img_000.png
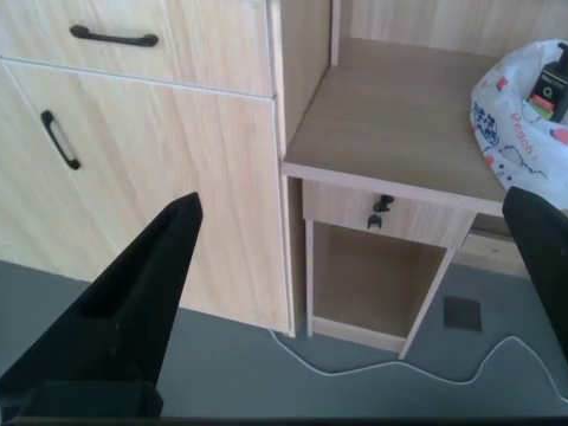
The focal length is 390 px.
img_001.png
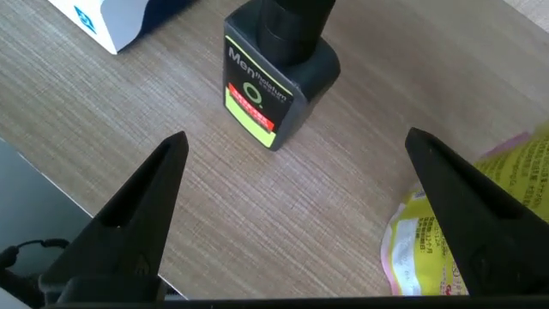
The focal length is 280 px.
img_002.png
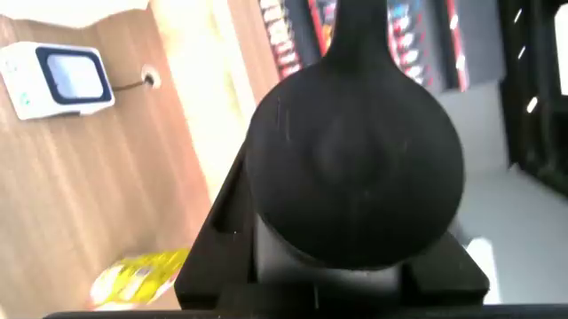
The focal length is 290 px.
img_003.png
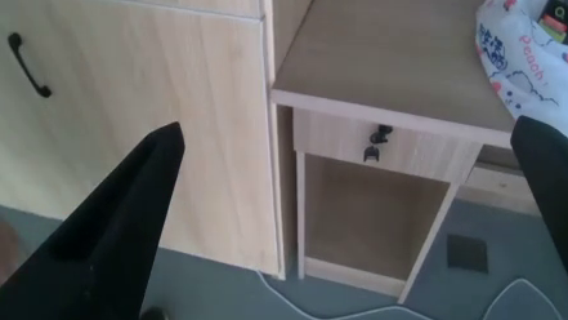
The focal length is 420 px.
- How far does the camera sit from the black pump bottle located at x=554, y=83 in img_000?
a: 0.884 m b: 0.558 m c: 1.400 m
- b
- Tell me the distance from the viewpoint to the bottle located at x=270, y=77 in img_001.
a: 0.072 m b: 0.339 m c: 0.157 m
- c
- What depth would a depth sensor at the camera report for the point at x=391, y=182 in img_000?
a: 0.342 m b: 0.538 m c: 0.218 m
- b
